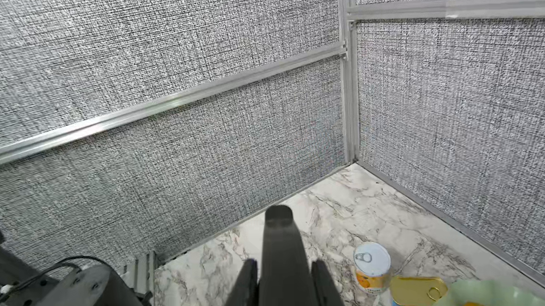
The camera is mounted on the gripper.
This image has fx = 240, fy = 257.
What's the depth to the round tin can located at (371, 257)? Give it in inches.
The depth is 19.7 in.
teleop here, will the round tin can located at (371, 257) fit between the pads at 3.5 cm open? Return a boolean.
false
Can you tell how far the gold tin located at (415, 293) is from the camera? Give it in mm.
Maybe 446 mm.
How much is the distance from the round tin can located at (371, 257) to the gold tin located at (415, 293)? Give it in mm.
About 90 mm, straight-line.
